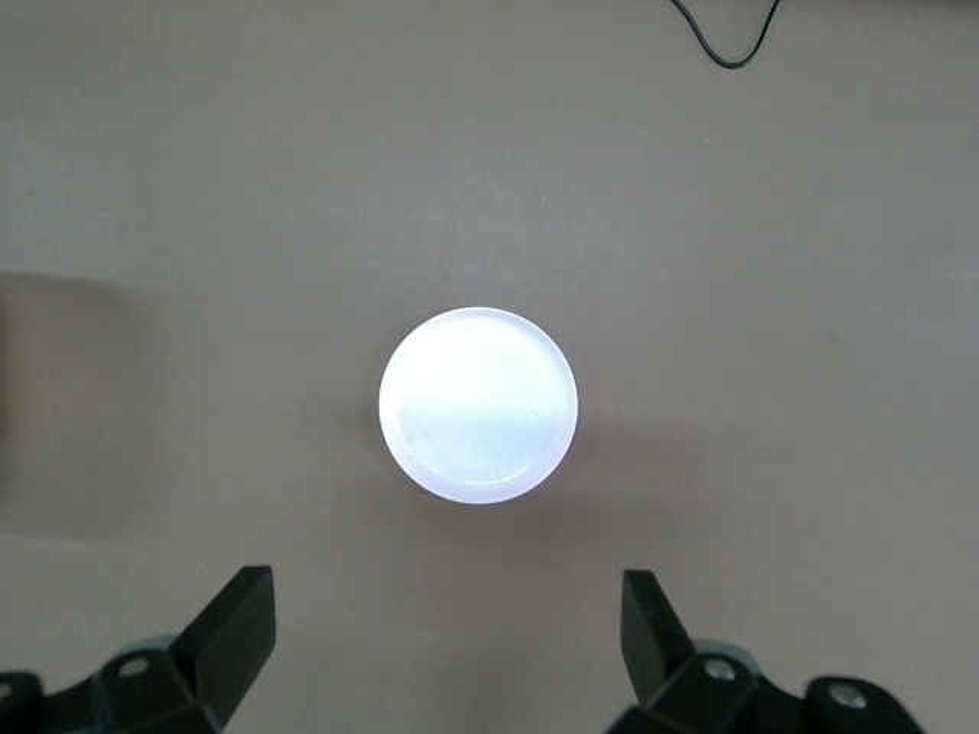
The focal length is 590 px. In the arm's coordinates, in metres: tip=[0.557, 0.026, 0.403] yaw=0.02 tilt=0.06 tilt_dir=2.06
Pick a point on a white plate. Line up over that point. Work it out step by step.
White plate: pixel (478, 401)
Spot straight below the gripper: (489, 405)
Offset right in the picture: about -0.011 m
Offset up in the picture: about 0.003 m
Picture right, in the arm's axes = (cos(yaw), sin(yaw)) = (cos(0.02), sin(0.02)) = (1.000, 0.020)
Picture up, in the arm's axes = (-sin(yaw), cos(yaw)) = (-0.020, 1.000)
Move = offset right * picture right + offset up * picture up = -0.011 * (1.000, 0.020) + 0.003 * (-0.020, 1.000) = (-0.011, 0.003) m
Goal = tip + move = (0.557, 0.026) + (-0.011, 0.003) = (0.546, 0.029) m
Length of the move = sqrt((-0.011)^2 + 0.003^2) = 0.011 m
Lined up before moving (within 0.02 m)? 0.011 < 0.02, so yes
